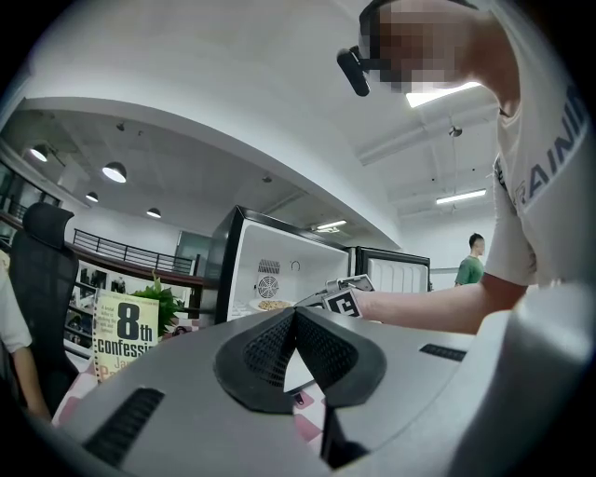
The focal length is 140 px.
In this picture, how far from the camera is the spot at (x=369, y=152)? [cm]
239.1 cm.

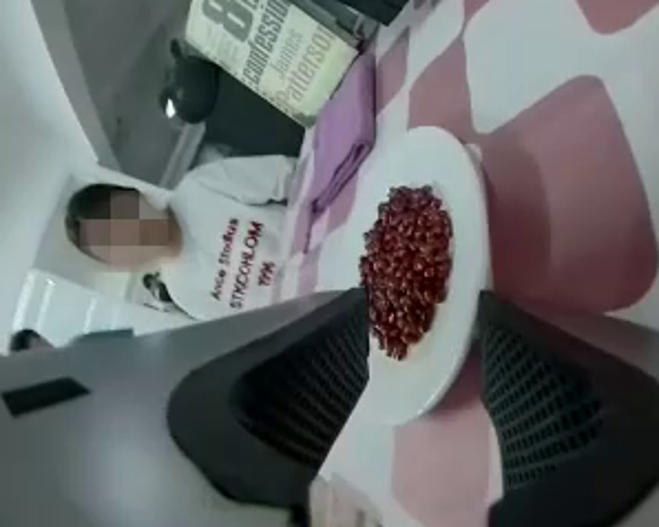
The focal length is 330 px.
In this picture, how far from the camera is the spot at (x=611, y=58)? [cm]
7.3 cm.

